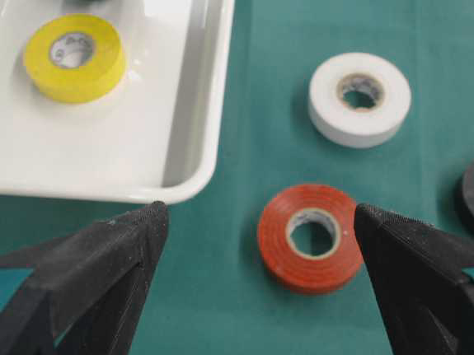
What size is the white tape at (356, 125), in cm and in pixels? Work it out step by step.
Physical span ≈ 7.6 cm
Edge pixels: (309, 91), (408, 109)
Span in pixels = √((408 − 309)² + (109 − 91)²) = 101 px
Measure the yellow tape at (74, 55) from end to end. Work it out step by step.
Physical span ≈ 7.4 cm
Edge pixels: (28, 73), (121, 45)
Span in pixels = √((121 − 28)² + (73 − 45)²) = 97 px
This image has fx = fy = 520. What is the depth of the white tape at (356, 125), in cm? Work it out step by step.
Depth = focal length × physical span / span in pixels = 520 × 7.6 / 101 = 39.1 cm
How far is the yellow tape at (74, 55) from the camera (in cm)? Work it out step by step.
Depth = focal length × physical span / span in pixels = 520 × 7.4 / 97 = 39.7 cm
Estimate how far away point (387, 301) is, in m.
0.14
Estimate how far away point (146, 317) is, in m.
0.34
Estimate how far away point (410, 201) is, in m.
0.38
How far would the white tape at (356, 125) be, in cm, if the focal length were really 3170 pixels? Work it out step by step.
Depth = focal length × physical span / span in pixels = 3170 × 7.6 / 101 = 238.5 cm
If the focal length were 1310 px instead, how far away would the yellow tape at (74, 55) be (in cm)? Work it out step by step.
Depth = focal length × physical span / span in pixels = 1310 × 7.4 / 97 = 99.9 cm
